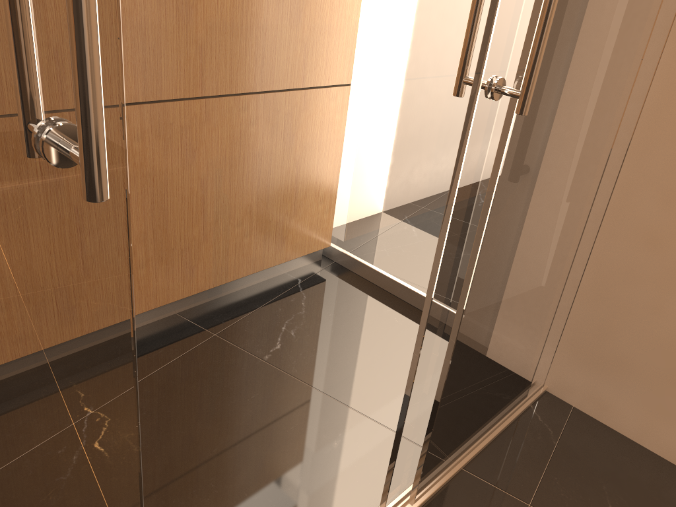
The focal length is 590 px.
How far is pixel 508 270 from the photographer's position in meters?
1.56

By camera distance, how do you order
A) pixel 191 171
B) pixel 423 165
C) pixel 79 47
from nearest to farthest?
pixel 79 47 < pixel 191 171 < pixel 423 165

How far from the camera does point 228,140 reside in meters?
2.29

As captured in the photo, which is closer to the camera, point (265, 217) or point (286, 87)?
point (286, 87)

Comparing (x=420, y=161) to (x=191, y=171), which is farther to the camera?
(x=420, y=161)

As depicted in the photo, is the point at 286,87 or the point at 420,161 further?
the point at 420,161

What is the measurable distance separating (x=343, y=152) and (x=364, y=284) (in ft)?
2.17

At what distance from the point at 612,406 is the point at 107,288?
2.03 meters

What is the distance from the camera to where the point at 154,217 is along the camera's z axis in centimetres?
218

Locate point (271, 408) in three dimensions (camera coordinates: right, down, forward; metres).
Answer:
(-0.24, 0.55, 2.08)

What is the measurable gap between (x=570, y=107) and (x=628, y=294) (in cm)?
90

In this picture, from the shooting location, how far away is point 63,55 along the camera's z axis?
1.84 feet

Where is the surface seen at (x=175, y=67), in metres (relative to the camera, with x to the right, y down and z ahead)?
(-0.55, -0.64, 2.00)

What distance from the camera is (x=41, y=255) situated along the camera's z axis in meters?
0.63

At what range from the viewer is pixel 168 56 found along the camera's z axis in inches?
77.2

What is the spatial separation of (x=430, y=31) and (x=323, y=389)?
1.49 m

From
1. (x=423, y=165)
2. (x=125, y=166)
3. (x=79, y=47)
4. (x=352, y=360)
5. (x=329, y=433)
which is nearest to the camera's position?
(x=79, y=47)

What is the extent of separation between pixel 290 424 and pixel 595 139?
1.32 m

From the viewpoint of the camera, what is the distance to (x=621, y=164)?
1.91 metres

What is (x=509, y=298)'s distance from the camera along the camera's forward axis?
165cm

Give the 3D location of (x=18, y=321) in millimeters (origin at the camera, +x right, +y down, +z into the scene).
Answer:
(-348, 74, 636)

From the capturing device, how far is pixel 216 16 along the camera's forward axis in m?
2.03

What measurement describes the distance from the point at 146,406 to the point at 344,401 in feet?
2.29
